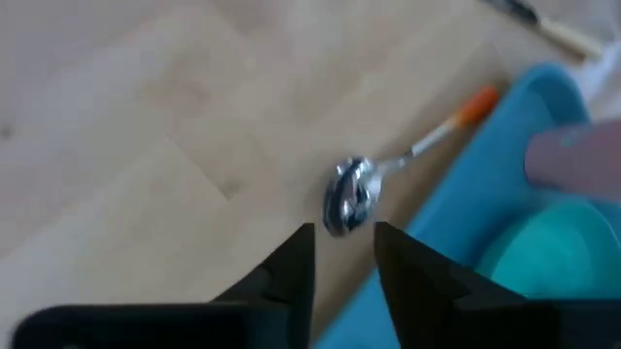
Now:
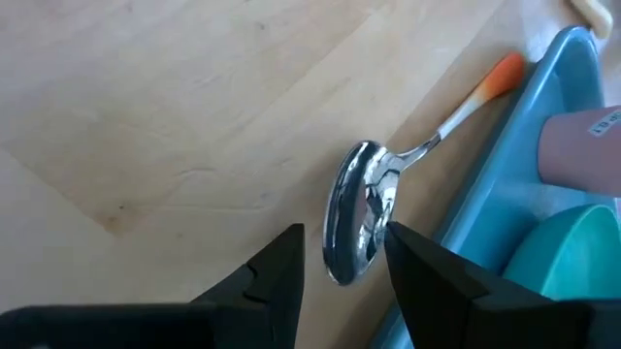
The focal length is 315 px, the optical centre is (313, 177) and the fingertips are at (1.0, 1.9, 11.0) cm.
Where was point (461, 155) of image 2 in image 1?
[440, 164]
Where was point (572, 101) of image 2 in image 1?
[561, 119]
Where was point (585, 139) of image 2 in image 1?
[557, 151]
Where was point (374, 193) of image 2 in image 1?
[360, 187]
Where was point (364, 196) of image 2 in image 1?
[351, 189]
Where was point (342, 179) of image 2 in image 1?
[335, 179]
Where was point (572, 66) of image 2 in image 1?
[553, 93]
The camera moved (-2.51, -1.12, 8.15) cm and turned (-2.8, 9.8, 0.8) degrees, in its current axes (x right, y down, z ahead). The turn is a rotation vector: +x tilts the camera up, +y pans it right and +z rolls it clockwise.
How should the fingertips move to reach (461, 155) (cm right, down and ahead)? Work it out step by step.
Match in image 1: (440, 164)
Lens distortion: small
With the camera's turn undone = (440, 164) rotated by (2.8, -9.8, -0.8) degrees = (381, 148)
Shift in x = 381 − 461 = -80 px
Pixels from centre = 381 − 313 = 68 px
Depth = (focal length × move right − pixels from centre × move ahead) ÷ shift = (315 × (-2.51) − 68 × 8.15) ÷ (-80) = (-790.65 − 554.2) ÷ (-80) = -1344.85 ÷ (-80) = 16.8 cm
Right of the camera = (x − centre x) × depth ÷ focal length = (461 − 313) × 16.8 ÷ 315 = 7.9 cm
Down from the camera = (y − centre y) × depth ÷ focal length = (155 − 177) × 16.8 ÷ 315 = -1.2 cm
Offset = (right, down, depth) − fingertips = (7.9, -1.2, 16.8) − (1.0, 1.9, 11.0) = (6.9, -3.1, 5.8) cm
Would closing now pinch that exact spot? no
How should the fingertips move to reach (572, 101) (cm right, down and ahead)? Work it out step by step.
Match in image 1: (561, 119)
Lens distortion: small
With the camera's turn undone = (561, 119) rotated by (2.8, -9.8, -0.8) degrees = (484, 107)
Shift in x = 484 − 572 = -88 px
Pixels from centre = 484 − 313 = 171 px
Depth = (focal length × move right − pixels from centre × move ahead) ÷ shift = (315 × (-2.51) − 171 × 8.15) ÷ (-88) = (-790.65 − 1393.65) ÷ (-88) = -2184.3 ÷ (-88) = 24.8 cm
Right of the camera ≈ 20.7 cm
Down from the camera ≈ -6.1 cm
Offset = (right, down, depth) − fingertips = (20.7, -6.1, 24.8) − (1.0, 1.9, 11.0) = (19.7, -8.0, 13.8) cm
Would closing now pinch that exact spot? no
